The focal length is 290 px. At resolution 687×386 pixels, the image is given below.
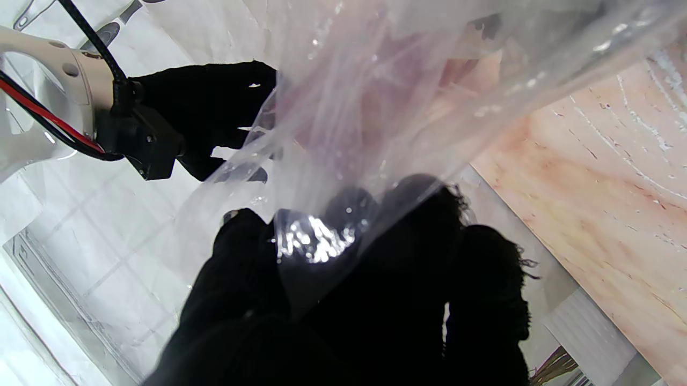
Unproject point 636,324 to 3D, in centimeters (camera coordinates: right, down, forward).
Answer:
(42.0, 17.8, 41.2)

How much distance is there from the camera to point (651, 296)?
32.3 centimetres

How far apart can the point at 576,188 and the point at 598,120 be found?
4.28 inches

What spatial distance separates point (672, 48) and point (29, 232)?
0.774 meters

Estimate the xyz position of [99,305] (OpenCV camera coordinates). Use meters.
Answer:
(-0.397, 0.170, 0.472)

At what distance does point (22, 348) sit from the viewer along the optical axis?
0.472m

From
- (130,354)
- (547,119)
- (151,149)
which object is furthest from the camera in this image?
(130,354)

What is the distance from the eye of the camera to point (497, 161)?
399 millimetres

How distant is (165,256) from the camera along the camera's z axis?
47.3 centimetres

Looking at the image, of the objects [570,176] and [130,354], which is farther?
[130,354]

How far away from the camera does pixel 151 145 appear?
0.196 m

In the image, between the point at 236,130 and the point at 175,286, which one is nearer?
the point at 236,130

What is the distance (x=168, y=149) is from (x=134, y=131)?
25 millimetres

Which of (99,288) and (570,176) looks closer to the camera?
(570,176)

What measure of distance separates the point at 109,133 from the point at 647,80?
0.334 metres

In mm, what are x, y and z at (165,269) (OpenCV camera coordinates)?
(-287, 111, 472)

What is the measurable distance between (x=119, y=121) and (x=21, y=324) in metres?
0.532

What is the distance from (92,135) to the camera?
8.01 inches

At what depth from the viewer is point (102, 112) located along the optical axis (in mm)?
202

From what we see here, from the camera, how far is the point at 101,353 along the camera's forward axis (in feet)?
1.541

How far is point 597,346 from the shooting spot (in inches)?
19.38

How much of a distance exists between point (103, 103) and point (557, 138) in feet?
1.188

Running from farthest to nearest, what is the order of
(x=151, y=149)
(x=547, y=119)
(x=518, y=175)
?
(x=518, y=175), (x=547, y=119), (x=151, y=149)
